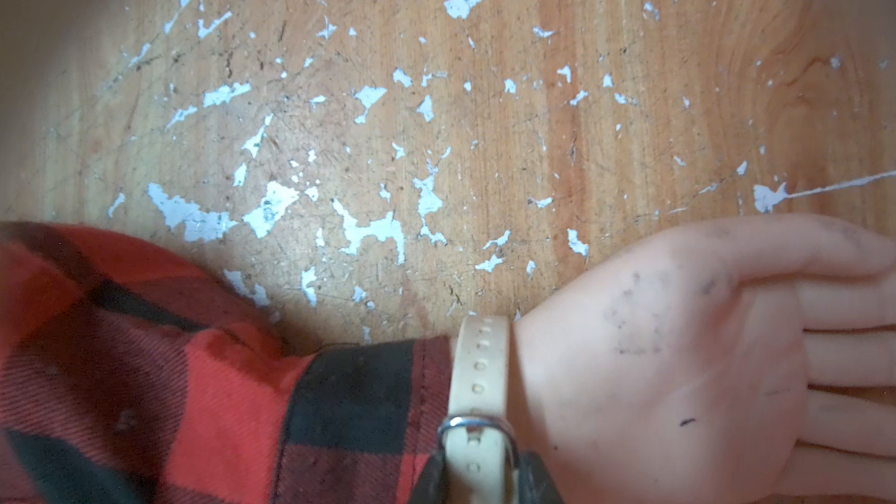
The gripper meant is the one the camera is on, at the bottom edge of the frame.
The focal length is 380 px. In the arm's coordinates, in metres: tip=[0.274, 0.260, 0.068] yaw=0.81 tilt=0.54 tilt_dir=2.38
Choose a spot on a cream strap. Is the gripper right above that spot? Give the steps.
Cream strap: at (478, 434)
Where the gripper would land: (485, 477)
Gap right in the image ≈ -0.003 m
Gap up in the image ≈ 0.013 m
Image right, in the arm's axes = (cos(yaw), sin(yaw)) = (cos(0.81), sin(0.81)) = (0.689, 0.724)
Image up, in the arm's axes = (-sin(yaw), cos(yaw)) = (-0.724, 0.689)
Move = gap right × image right + gap up × image up = -0.003 × (0.689, 0.724) + 0.013 × (-0.724, 0.689) = (-0.011, 0.007) m
Target = tip + move = (0.274, 0.260) + (-0.011, 0.007) = (0.263, 0.267) m
Length of the move = √((-0.011)² + 0.007²) = 0.013 m
Lined up (within 0.02 m)? 0.013 < 0.02, so yes
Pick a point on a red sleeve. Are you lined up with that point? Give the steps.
Red sleeve: at (197, 458)
Where the gripper would land: (485, 477)
Gap right in the image ≈ -0.071 m
Gap up in the image ≈ 0.005 m
Image right, in the arm's axes = (cos(yaw), sin(yaw)) = (cos(0.81), sin(0.81)) = (0.689, 0.724)
Image up, in the arm's axes = (-sin(yaw), cos(yaw)) = (-0.724, 0.689)
Move = gap right × image right + gap up × image up = -0.071 × (0.689, 0.724) + 0.005 × (-0.724, 0.689) = (-0.053, -0.048) m
Target = tip + move = (0.274, 0.260) + (-0.053, -0.048) = (0.221, 0.212) m
Length of the move = √((-0.053)² + (-0.048)²) = 0.072 m
Lined up (within 0.02 m)? 0.072 ≥ 0.02, so no
